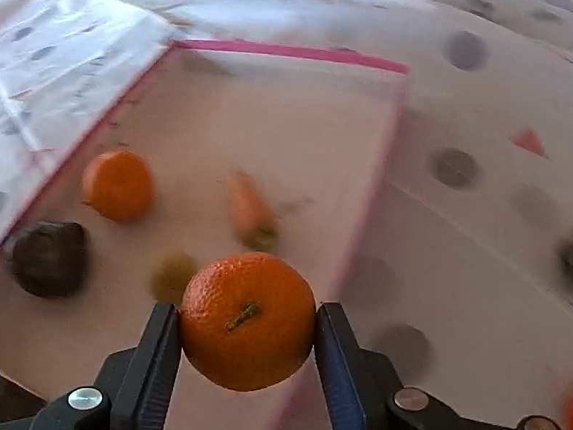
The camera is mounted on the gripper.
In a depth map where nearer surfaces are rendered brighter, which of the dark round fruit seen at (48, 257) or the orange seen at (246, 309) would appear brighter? the orange
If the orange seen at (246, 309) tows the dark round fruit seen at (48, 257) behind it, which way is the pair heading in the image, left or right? right
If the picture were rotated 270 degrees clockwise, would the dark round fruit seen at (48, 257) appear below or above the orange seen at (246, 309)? below
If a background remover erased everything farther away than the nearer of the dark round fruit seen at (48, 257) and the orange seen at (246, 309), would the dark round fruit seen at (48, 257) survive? no
